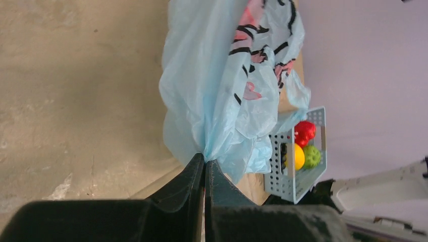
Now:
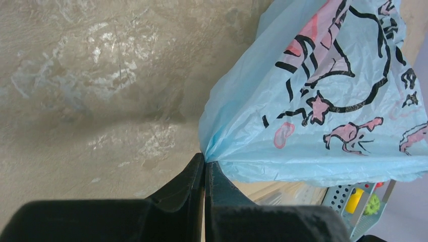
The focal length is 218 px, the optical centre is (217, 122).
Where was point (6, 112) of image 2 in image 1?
out of view
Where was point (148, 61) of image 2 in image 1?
out of view
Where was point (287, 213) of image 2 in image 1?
on the gripper
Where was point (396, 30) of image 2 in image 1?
out of view
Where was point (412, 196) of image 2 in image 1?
[346, 136]
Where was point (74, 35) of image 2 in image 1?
out of view
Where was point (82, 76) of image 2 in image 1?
out of view
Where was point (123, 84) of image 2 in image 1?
out of view
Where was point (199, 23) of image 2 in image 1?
out of view
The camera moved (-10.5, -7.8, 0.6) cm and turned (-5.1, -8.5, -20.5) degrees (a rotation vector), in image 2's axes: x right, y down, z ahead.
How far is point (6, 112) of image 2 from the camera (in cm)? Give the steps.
Same point in image 1: out of view, so can't triangulate
Estimated depth ≈ 12.2 cm
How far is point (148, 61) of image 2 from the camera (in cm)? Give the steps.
Same point in image 1: out of view, so can't triangulate
Estimated depth ≈ 16.1 cm
